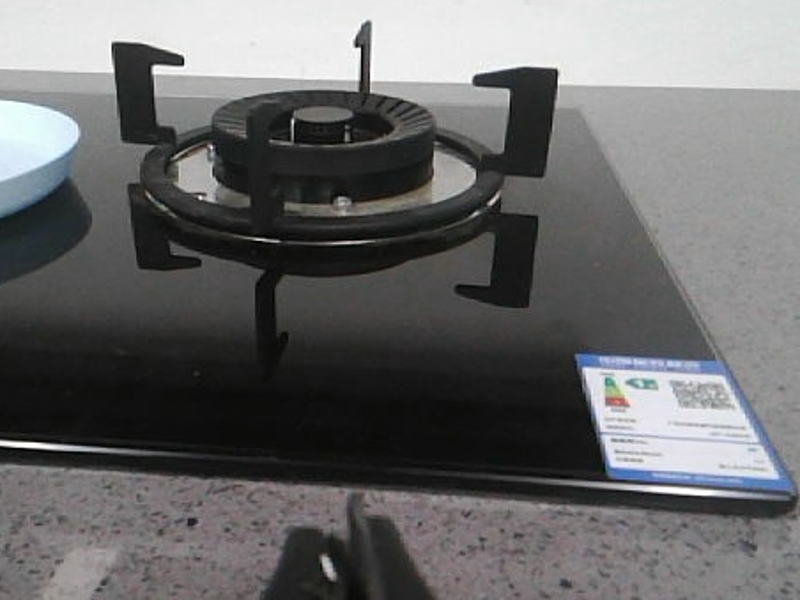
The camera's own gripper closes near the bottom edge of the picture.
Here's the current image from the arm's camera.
<question>After going 2.9 inches forward, am I still short of the blue energy label @ <678, 420>?
a) Yes b) No</question>
<answer>a</answer>
<question>Need the left-right offset of the blue energy label @ <678, 420> wrt the fingertips.
a) left by 3.8 inches b) right by 3.8 inches</question>
<answer>b</answer>
